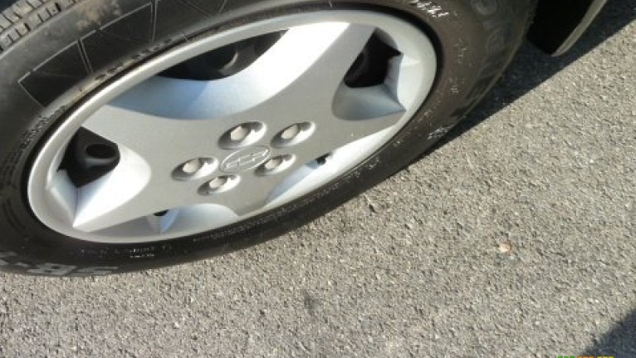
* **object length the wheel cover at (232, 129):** 0.40 m
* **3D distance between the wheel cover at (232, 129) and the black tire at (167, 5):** 0.20 m
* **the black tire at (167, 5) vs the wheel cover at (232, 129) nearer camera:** the black tire
